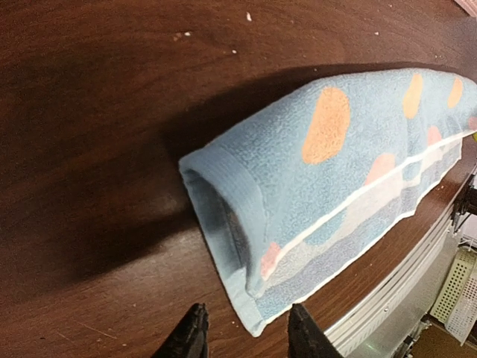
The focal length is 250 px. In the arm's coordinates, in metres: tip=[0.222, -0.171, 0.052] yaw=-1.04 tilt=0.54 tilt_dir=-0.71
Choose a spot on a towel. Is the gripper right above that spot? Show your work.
Towel: pixel (302, 186)
Where the gripper would land: (204, 263)
Gap right in the picture: about 0.058 m
Gap up in the picture: about 0.039 m
Picture right, in the arm's axes = (cos(yaw), sin(yaw)) = (cos(-1.04), sin(-1.04)) = (0.506, -0.862)
Picture up, in the arm's axes = (-sin(yaw), cos(yaw)) = (0.862, 0.506)
Move = gap right * picture right + gap up * picture up = 0.058 * (0.506, -0.862) + 0.039 * (0.862, 0.506) = (0.063, -0.030) m
New position = tip + move = (0.222, -0.171) + (0.063, -0.030) = (0.285, -0.201) m
Length of the move = sqrt(0.063^2 + (-0.030)^2) = 0.070 m
Lined up (within 0.02 m)? 0.070 >= 0.02, so no
